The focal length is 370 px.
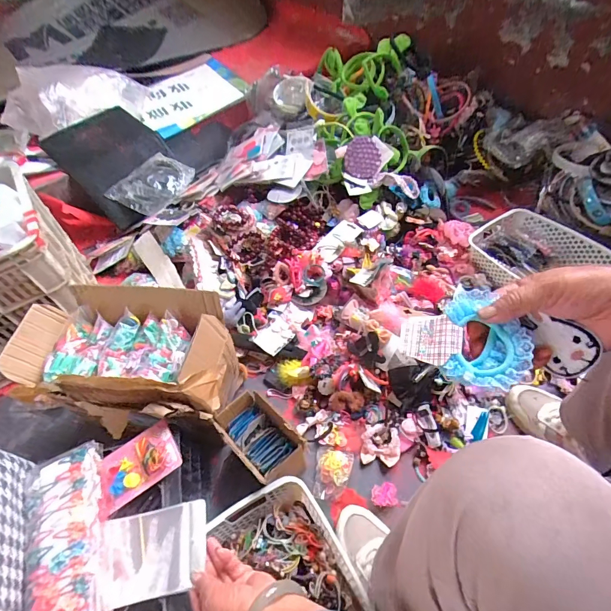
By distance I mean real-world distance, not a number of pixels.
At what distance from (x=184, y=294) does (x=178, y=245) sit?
1.205 feet

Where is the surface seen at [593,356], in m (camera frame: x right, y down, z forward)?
(0.227, 0.040, 0.290)

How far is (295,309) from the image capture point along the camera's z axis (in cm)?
86.5

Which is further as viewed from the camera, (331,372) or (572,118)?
(572,118)

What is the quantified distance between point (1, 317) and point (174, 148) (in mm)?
717

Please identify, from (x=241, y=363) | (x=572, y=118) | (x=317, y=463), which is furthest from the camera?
(x=572, y=118)

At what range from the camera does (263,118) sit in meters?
1.246

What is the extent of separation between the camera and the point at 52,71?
119.1cm

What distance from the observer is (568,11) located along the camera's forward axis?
95.3 centimetres

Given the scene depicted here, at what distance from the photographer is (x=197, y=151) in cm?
121.4

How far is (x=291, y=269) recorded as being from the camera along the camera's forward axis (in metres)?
0.891

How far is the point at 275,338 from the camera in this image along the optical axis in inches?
32.74

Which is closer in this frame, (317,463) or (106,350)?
(106,350)

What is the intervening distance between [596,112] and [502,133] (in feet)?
0.734

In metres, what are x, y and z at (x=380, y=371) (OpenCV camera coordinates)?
(0.153, 0.135, 0.753)

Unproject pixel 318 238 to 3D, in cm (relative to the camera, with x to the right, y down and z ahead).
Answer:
(3.4, -18.0, 98.8)

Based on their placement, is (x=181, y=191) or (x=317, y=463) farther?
(x=181, y=191)

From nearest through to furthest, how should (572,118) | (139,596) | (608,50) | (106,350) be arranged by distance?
(139,596) < (106,350) < (608,50) < (572,118)

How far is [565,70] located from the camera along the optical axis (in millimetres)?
1087

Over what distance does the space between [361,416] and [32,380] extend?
57.7 cm

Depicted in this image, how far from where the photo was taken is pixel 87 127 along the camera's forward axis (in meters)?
1.195

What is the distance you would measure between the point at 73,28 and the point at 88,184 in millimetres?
1355

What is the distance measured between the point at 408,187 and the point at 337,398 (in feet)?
2.037
